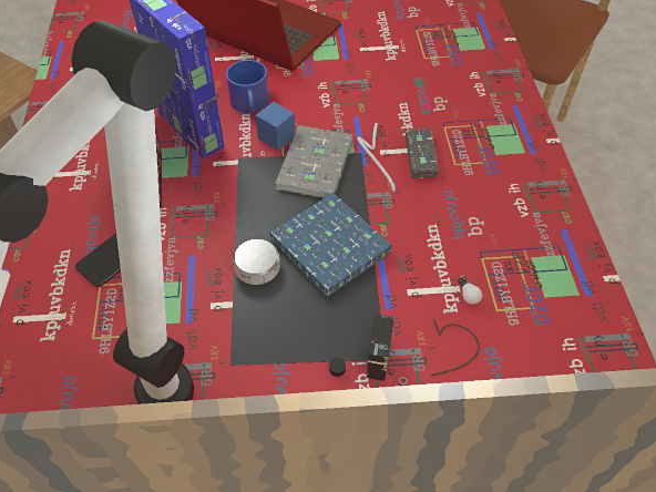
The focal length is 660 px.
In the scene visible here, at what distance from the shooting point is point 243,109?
147.6cm

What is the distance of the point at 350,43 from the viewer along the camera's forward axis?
5.367 ft

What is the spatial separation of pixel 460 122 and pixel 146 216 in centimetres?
88.8

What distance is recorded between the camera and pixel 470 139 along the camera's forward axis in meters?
1.434

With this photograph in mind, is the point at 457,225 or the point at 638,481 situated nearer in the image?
the point at 638,481

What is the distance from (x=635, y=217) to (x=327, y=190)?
4.407 feet

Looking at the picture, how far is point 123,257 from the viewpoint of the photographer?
0.813m

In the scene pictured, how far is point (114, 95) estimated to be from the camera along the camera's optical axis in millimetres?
652

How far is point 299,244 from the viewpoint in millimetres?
1229

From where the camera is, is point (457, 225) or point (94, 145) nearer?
point (457, 225)

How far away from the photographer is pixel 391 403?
71.8 centimetres

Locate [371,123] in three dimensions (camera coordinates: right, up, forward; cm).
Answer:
(9.5, 26.8, 146.4)

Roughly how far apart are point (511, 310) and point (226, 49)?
0.939 meters

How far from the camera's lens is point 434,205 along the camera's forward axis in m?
1.321

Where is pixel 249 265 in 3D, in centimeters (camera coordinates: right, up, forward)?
(-14.1, -3.5, 118.7)

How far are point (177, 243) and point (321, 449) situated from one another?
58.9 centimetres

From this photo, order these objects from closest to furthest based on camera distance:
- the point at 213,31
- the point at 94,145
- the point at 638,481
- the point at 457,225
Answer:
1. the point at 638,481
2. the point at 457,225
3. the point at 94,145
4. the point at 213,31
